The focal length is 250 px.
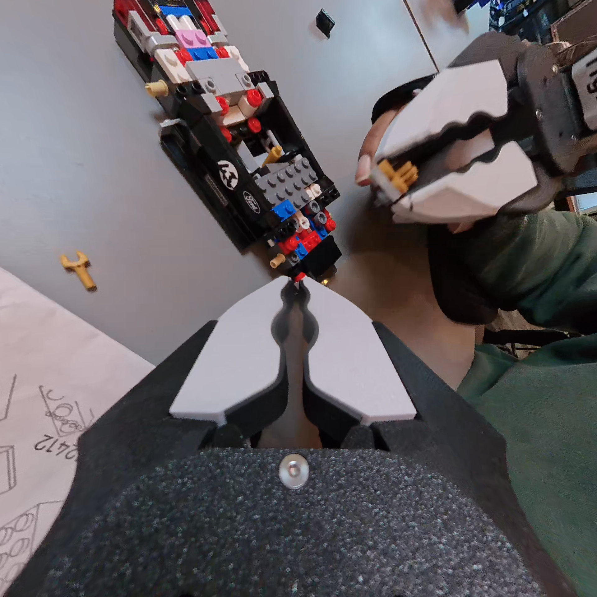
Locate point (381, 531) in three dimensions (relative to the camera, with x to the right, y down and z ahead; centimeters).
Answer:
(1.4, 3.9, 4.2)

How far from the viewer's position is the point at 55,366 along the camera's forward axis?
0.272ft

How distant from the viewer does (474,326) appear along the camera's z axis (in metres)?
0.346

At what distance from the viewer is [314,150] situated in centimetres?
19.5

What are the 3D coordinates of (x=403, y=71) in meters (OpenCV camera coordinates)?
(0.139, -0.299, 0.330)

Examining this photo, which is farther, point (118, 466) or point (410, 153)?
point (410, 153)

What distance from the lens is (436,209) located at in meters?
0.110

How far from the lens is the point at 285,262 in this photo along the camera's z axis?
0.481 feet

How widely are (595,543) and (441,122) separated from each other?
0.300m

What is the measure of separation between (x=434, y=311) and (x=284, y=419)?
0.216 m

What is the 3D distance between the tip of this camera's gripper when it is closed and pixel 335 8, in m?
0.296

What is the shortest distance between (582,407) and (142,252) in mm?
365

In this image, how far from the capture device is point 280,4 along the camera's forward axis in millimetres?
196

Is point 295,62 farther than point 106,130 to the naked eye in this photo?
Yes

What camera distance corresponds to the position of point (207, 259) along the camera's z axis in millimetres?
129

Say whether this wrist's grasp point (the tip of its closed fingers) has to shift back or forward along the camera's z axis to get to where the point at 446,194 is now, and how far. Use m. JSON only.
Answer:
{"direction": "back", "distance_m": 0.037}

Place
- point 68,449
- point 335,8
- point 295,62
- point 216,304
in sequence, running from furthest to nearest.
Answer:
point 335,8
point 295,62
point 216,304
point 68,449

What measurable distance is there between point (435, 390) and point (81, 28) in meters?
0.200

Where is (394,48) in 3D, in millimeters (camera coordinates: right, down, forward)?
(123, -320, 321)

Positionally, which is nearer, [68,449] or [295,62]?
[68,449]

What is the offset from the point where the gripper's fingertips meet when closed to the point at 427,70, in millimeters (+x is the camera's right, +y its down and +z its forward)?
(200, -343, 244)

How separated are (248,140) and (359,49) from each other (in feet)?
0.735

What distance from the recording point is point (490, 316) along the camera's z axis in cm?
35.3

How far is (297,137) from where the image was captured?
0.481ft

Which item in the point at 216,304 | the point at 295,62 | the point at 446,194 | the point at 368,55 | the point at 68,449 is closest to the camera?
the point at 68,449

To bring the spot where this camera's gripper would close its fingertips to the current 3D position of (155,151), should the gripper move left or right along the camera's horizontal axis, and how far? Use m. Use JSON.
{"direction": "left", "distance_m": 0.068}

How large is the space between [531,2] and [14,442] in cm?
625.3
